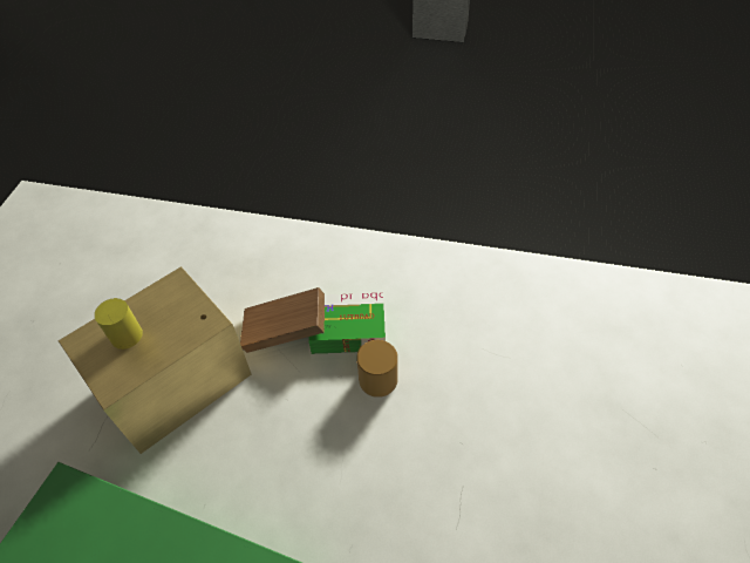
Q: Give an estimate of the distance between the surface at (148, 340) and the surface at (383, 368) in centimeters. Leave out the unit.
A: 17.9
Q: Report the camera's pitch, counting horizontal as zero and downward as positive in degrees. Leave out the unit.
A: 52
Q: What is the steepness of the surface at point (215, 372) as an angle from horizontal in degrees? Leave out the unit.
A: 90
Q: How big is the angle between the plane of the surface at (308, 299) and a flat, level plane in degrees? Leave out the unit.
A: 21
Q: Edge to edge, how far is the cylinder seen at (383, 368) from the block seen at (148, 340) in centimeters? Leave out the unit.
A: 9.2
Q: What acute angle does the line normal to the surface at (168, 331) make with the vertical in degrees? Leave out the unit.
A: 0
